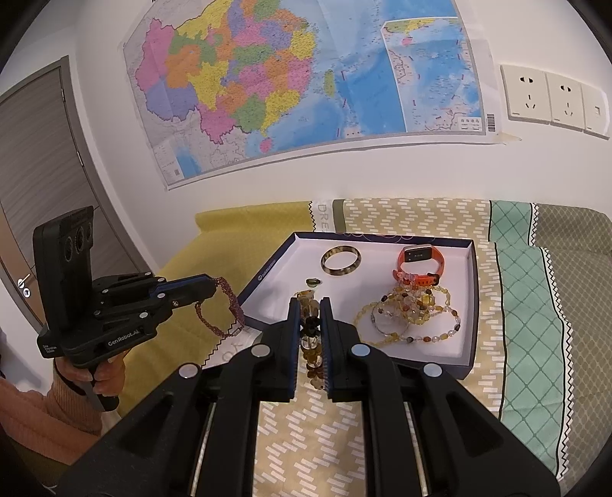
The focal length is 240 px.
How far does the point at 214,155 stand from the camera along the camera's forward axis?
53.3cm

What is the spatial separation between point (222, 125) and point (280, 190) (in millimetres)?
208

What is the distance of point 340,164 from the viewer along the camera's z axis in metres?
0.410

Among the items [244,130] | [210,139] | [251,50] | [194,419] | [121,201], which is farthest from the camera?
[121,201]

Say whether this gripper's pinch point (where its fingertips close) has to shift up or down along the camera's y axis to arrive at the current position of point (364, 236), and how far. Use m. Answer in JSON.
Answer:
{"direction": "up", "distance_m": 0.051}

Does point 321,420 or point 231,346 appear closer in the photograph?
point 321,420

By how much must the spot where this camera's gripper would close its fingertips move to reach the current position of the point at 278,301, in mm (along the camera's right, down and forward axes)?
(-44, 43, 201)

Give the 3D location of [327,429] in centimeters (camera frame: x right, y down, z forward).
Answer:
(1.8, 17.0, 16.8)

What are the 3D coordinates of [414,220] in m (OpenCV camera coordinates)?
(0.184, -0.045, 0.376)

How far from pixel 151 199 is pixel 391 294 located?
1011 millimetres

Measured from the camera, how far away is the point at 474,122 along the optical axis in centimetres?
25.3

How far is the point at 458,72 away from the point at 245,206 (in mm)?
545

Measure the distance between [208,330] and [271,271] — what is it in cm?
13.7

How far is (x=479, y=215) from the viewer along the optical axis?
310 millimetres

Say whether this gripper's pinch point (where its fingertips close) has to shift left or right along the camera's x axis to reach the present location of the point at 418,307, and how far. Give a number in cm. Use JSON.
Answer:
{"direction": "right", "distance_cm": 12.2}

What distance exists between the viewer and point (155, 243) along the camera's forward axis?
3.689 ft

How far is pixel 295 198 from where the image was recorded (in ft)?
1.650

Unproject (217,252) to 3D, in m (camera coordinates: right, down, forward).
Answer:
(-0.209, 0.015, 0.517)

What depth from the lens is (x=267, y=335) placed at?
9.2 centimetres

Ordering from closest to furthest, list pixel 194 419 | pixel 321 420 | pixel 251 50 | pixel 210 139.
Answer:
pixel 194 419 → pixel 321 420 → pixel 251 50 → pixel 210 139

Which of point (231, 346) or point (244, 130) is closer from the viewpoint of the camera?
point (231, 346)

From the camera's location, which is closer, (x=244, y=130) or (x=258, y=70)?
(x=258, y=70)

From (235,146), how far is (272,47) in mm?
244

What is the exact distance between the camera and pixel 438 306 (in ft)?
0.757

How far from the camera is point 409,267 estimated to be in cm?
30.3

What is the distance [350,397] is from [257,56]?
49.1 cm

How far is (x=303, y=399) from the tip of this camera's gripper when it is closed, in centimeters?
14.0
